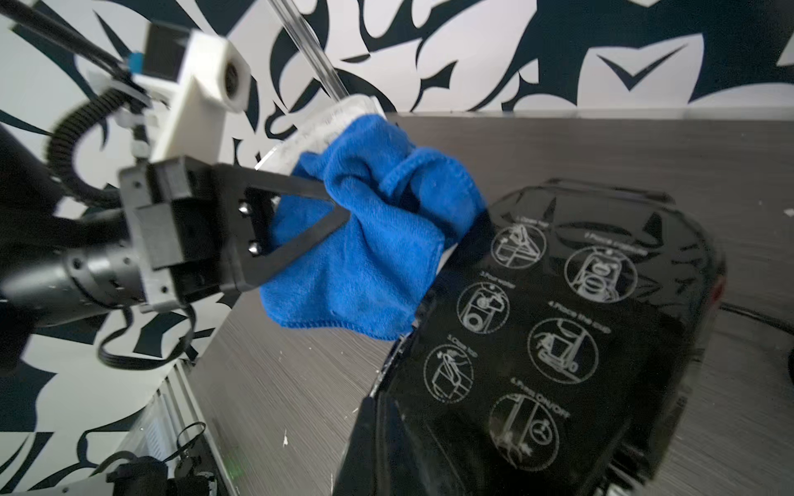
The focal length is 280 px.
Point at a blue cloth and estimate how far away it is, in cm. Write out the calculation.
Position in the image: (357, 284)
Edges: (308, 327), (414, 145)
Span in the image = sqrt((414 - 308)^2 + (327 - 145)^2) = 211 px
Real span: about 11.6 cm
Distance from the camera = focal length * real span / span in the image = 280 * 11.6 / 211 = 15.4 cm
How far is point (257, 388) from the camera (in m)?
0.497
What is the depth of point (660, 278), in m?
0.100
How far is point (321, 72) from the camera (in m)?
0.677
